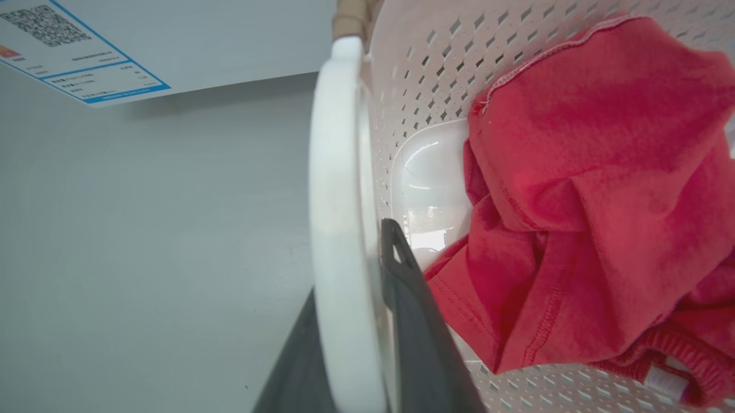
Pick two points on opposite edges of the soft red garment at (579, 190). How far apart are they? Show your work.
Actual size ≈ 17.8 cm
Edges: (579, 35), (579, 361)
Apparent size = 361 - 35 = 326 px
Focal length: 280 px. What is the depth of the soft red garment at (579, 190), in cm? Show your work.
Depth = focal length × actual size / apparent size = 280 × 17.8 / 326 = 15.3 cm
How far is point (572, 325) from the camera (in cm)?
15.1
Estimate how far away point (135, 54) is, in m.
0.158
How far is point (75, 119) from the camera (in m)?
0.236
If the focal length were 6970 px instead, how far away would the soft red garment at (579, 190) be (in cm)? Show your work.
Depth = focal length × actual size / apparent size = 6970 × 17.8 / 326 = 380.6 cm
